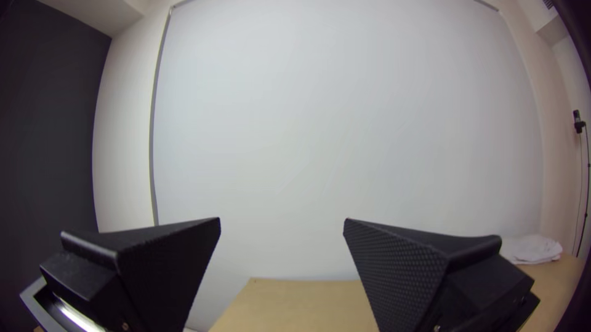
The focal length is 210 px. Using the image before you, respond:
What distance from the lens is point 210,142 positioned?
679 mm

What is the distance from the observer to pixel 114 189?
784 millimetres

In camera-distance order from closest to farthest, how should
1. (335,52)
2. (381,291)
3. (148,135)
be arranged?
(381,291) < (335,52) < (148,135)

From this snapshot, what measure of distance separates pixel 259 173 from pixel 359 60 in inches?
19.13

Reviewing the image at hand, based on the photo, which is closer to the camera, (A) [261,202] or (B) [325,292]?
(B) [325,292]

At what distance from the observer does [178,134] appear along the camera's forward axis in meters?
0.704

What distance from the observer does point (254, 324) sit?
0.393 m

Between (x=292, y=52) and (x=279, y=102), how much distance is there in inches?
7.36

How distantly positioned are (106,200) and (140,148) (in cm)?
39.5

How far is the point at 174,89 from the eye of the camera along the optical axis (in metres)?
0.712

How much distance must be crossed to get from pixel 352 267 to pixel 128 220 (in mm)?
939

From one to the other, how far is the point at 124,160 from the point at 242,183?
23.98 inches

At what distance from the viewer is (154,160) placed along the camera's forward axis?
726mm

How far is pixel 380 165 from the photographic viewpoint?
0.583 metres

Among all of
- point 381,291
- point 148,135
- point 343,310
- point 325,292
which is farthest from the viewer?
point 148,135

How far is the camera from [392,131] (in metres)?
0.575

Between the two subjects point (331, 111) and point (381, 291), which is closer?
point (381, 291)

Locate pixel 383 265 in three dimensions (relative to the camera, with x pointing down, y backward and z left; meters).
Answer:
(0.037, -0.068, -0.039)

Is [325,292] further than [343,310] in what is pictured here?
Yes

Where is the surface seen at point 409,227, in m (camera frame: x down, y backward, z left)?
(0.187, -0.563, -0.400)

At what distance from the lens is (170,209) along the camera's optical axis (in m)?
0.711

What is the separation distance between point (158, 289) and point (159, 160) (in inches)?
31.43

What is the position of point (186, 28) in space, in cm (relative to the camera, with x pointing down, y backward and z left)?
(-61.6, -71.6, 42.1)
